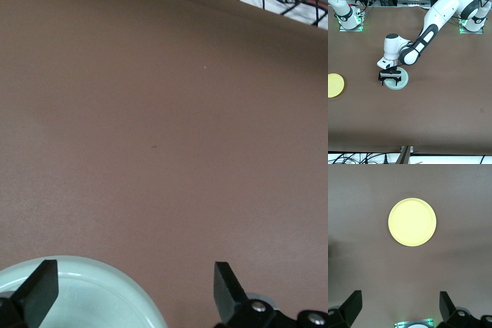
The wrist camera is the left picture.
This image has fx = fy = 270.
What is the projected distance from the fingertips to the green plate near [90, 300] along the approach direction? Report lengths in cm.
~2.0 centimetres
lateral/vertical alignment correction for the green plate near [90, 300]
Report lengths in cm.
Left by 3.5 centimetres, down by 3.5 centimetres
